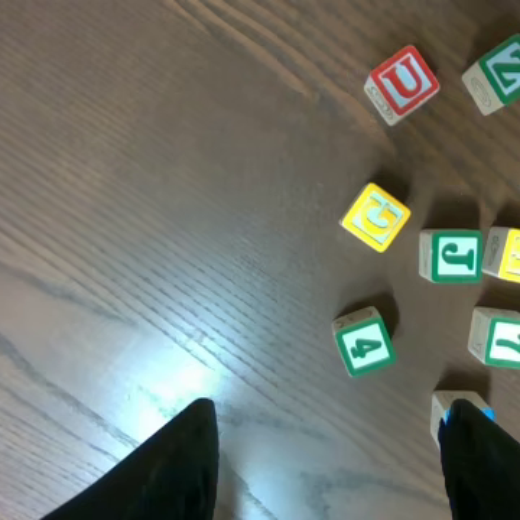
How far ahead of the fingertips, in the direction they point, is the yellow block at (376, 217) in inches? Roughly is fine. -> Approximately 7 inches.
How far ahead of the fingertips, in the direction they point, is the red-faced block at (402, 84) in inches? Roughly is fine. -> Approximately 8 inches.
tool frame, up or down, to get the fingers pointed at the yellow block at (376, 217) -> Down.
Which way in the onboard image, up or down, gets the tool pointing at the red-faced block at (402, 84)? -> Up.
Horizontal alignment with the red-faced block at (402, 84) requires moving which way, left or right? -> Right.
